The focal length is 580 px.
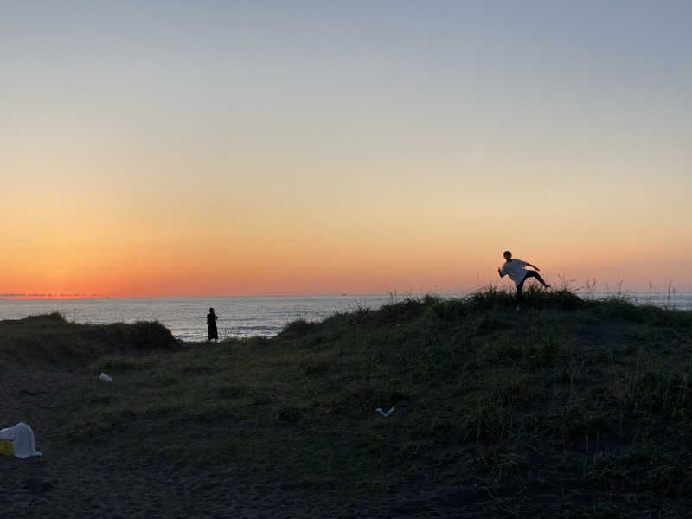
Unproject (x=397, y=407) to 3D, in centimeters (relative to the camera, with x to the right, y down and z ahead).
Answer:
(88, 255, 997)

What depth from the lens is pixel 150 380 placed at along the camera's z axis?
14922 millimetres

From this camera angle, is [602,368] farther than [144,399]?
No

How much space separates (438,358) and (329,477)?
521 cm

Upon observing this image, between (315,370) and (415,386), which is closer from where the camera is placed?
(415,386)

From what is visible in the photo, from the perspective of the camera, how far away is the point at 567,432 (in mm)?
7707

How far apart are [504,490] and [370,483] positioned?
157 cm

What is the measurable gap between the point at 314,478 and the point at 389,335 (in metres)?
8.30

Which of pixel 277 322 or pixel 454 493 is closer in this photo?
pixel 454 493

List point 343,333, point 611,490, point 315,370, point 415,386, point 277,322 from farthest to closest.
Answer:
1. point 277,322
2. point 343,333
3. point 315,370
4. point 415,386
5. point 611,490

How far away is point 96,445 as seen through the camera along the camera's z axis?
946 cm

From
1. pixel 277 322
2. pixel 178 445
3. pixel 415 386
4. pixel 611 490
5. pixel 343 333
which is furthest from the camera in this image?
pixel 277 322

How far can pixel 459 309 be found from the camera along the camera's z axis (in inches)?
602

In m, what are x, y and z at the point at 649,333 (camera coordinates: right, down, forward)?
(6.42, 1.57, 12.28)

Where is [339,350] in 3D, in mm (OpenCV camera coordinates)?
(-174, 2444, 15539)

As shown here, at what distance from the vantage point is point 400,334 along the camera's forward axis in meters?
15.0

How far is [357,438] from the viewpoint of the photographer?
871cm

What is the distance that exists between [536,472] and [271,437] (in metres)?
4.16

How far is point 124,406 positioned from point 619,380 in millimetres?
9171

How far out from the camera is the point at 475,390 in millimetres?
9852

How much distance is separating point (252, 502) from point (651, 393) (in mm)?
5792

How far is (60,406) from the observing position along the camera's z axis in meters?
12.6

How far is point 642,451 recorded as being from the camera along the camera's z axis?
6918 mm
